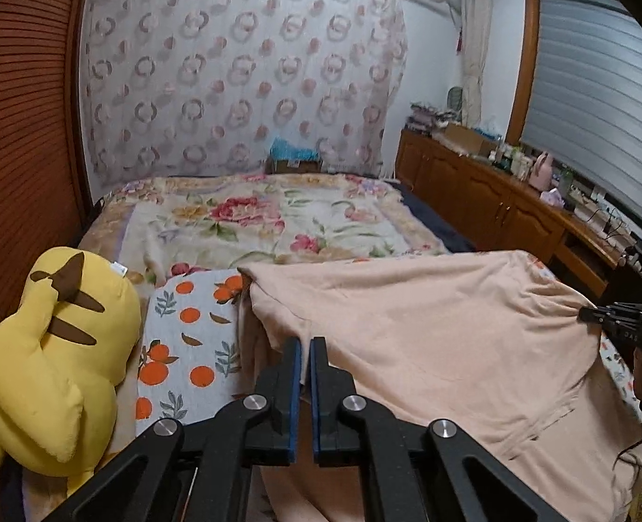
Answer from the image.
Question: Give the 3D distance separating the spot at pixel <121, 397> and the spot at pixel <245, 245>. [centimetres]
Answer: 54.3 centimeters

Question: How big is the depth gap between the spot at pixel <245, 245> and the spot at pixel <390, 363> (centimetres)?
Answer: 57.9 centimeters

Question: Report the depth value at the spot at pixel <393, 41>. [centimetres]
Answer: 159.9 centimeters

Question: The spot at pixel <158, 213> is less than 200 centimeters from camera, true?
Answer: yes

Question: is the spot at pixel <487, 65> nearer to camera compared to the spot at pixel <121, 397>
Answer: no

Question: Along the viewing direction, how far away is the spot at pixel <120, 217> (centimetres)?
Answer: 79.4 centimeters

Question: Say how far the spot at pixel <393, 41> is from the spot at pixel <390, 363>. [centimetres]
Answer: 220.0 centimeters

